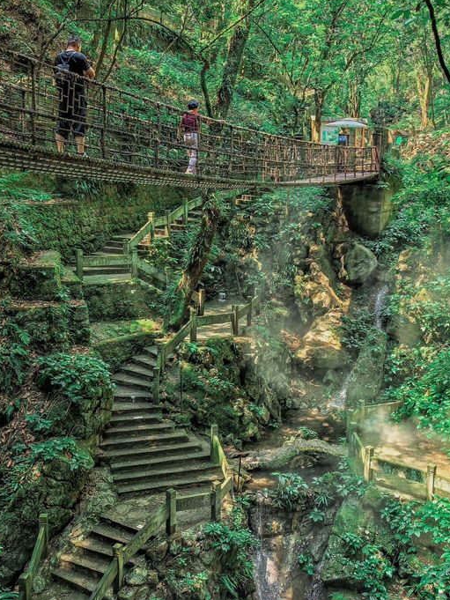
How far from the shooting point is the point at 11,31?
587 inches

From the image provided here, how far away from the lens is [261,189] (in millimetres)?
16231

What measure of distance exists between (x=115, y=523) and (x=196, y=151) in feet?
25.5

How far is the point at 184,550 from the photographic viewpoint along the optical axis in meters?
7.67

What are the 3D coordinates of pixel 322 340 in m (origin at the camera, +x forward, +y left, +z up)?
(14.38, -3.10, -1.27)

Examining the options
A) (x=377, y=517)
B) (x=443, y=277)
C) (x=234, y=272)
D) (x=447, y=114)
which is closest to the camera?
(x=377, y=517)

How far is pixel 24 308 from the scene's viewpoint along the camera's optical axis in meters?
9.24

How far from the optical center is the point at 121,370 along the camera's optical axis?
37.5ft

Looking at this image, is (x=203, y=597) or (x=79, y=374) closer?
(x=203, y=597)

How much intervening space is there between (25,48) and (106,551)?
14808mm

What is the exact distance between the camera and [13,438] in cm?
810

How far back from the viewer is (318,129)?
62.4ft

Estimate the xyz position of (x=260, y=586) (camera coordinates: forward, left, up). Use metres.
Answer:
(8.58, -0.66, -5.25)

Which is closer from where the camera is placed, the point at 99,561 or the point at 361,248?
the point at 99,561

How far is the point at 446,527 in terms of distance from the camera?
754 centimetres

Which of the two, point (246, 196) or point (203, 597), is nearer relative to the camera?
point (203, 597)

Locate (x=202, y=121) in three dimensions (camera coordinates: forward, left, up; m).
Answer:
(11.87, 0.57, 4.72)

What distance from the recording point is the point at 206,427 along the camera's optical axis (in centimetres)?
1093

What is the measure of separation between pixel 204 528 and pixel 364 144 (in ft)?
54.0

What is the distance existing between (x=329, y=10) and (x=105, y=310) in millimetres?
13203

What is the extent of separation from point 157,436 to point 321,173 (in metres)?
11.1

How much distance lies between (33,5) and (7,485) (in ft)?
56.1

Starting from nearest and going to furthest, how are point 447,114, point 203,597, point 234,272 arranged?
1. point 203,597
2. point 234,272
3. point 447,114
